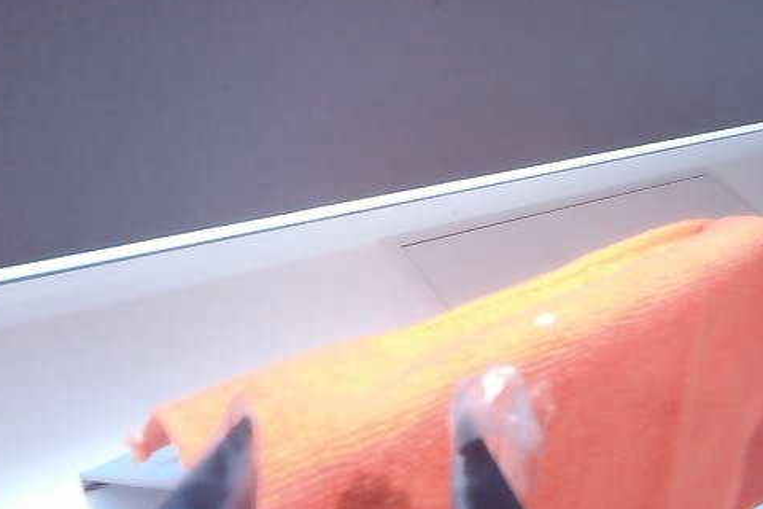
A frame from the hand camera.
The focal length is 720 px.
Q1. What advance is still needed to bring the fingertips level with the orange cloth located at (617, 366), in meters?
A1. The orange cloth located at (617, 366): 0.084 m.

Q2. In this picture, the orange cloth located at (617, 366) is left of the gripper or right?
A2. Confirmed: right.

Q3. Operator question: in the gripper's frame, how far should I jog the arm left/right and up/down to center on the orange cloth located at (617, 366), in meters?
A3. Move 0.062 m to the right and 0.069 m down.

